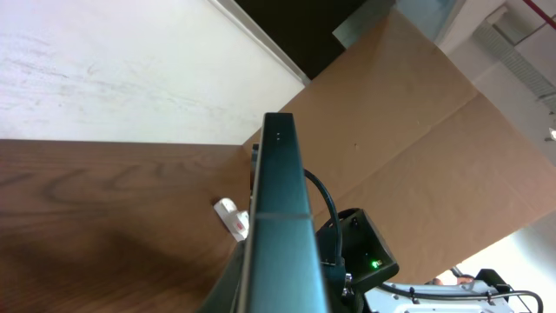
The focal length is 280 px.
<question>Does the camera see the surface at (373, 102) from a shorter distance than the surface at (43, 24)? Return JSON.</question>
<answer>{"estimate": false}</answer>
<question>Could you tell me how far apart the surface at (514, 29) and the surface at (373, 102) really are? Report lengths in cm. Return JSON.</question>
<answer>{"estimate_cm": 336.0}</answer>
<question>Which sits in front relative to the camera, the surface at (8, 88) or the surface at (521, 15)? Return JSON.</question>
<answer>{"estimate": "surface at (8, 88)"}</answer>
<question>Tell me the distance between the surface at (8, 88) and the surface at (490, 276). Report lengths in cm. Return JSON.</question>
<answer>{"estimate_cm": 67.5}</answer>
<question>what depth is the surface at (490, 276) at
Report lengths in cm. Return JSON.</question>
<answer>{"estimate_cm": 36.1}</answer>
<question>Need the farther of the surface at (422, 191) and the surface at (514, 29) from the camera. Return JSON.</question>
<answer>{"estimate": "surface at (514, 29)"}</answer>
